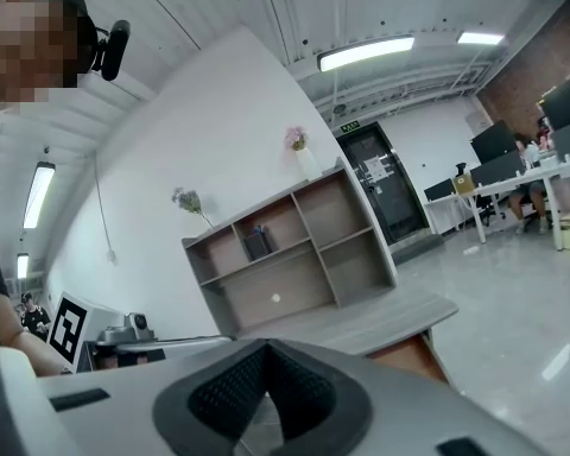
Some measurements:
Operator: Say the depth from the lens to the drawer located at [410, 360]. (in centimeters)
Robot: Approximately 39.6 cm
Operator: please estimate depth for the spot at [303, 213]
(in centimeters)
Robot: Approximately 87.5 cm
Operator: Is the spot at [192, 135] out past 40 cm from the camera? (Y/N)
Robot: Y
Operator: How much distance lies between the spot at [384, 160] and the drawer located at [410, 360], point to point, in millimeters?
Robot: Approximately 3708 mm
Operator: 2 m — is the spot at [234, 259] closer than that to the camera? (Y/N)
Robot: Y
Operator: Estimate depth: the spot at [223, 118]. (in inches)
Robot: Approximately 39.6 in
